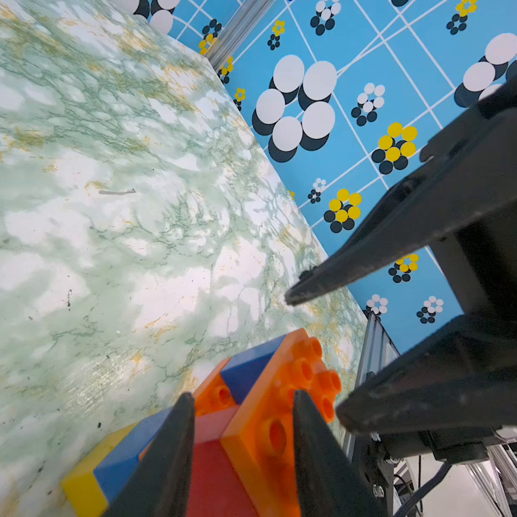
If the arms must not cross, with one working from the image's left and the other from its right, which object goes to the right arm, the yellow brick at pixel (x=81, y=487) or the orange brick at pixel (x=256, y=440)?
the orange brick
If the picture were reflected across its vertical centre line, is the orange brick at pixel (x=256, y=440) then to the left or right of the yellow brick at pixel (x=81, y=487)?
left
